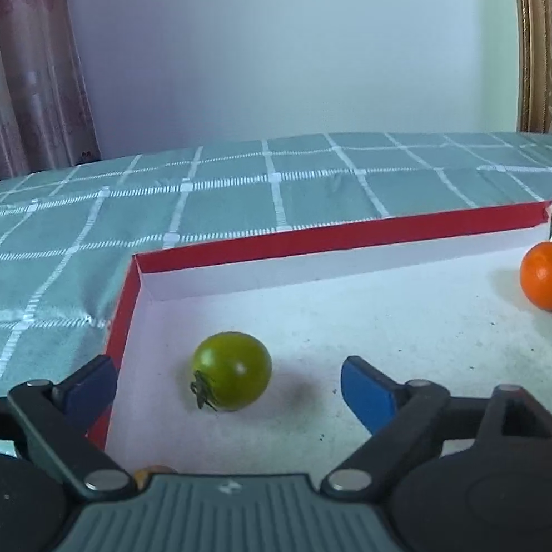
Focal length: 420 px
**Question:** The orange fruit at pixel 551,273 lands on which side, right or left, if the image is flipped side-to-side?
Options: right | left
**Answer:** left

**Question:** Is it wrong to say the orange fruit at pixel 551,273 isn't to the left of the green tomato at pixel 229,366?
Options: yes | no
**Answer:** no

